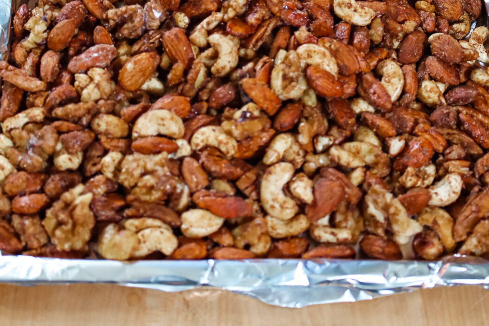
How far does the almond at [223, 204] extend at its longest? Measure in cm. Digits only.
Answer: 2.7
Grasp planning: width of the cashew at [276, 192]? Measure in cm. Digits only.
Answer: 1.4
